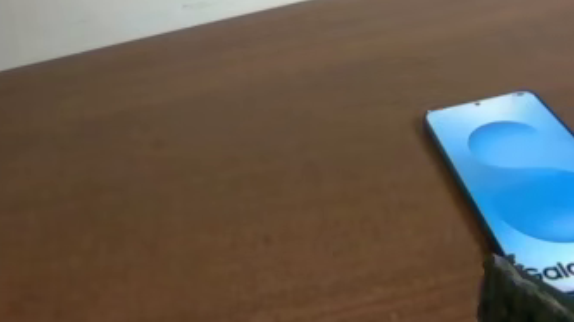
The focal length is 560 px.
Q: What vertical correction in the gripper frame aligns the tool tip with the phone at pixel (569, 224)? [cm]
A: 11.2 cm down
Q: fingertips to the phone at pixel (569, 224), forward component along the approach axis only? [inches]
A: 6.0 in
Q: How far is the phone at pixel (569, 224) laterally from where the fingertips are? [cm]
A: 17.6 cm right
